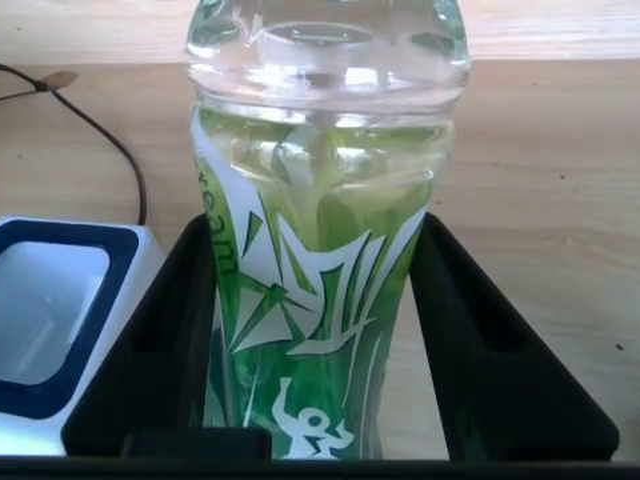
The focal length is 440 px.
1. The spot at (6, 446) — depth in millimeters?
151
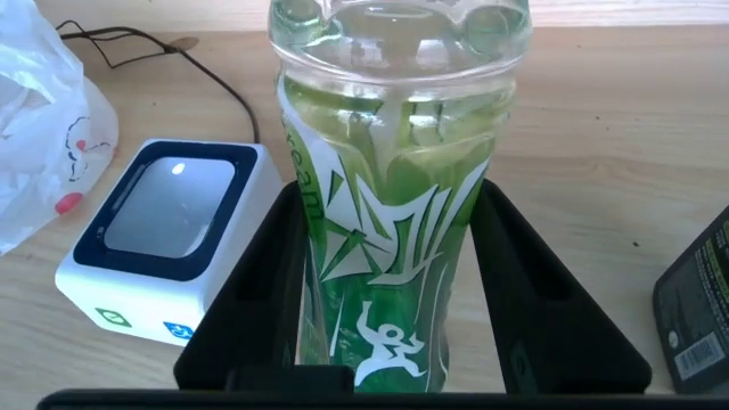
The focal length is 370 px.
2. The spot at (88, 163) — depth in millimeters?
320
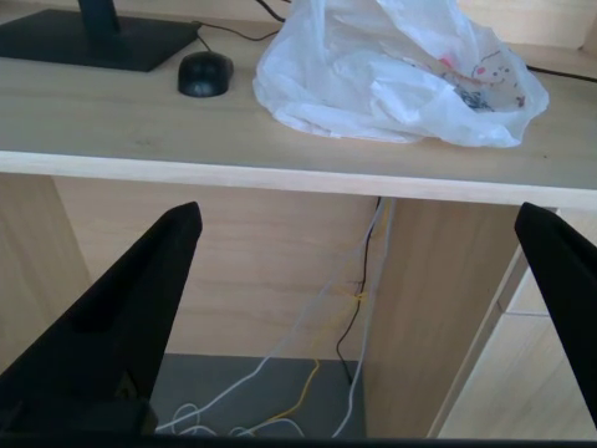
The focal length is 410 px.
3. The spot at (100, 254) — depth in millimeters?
1026
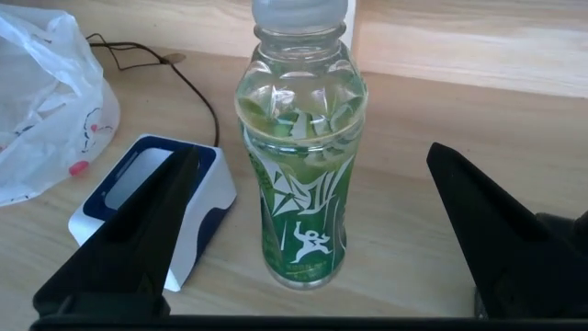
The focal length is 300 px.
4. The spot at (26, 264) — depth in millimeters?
254
